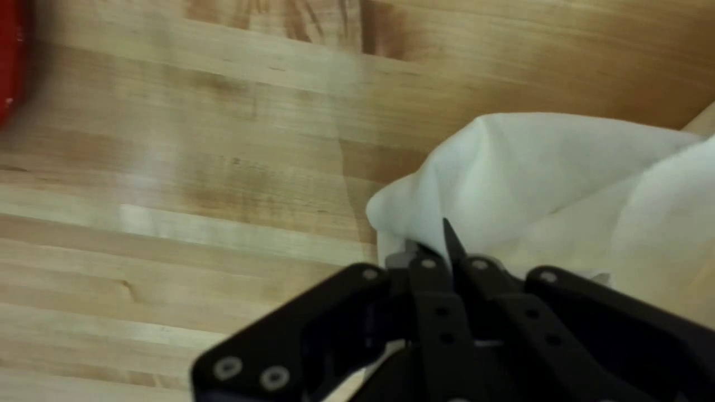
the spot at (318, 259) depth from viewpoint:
309 mm
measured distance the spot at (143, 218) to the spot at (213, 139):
89 mm
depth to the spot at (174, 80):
232 mm
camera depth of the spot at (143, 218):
291 mm
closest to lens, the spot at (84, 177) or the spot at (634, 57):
the spot at (634, 57)
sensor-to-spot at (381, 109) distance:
239 mm
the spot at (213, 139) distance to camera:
254 mm
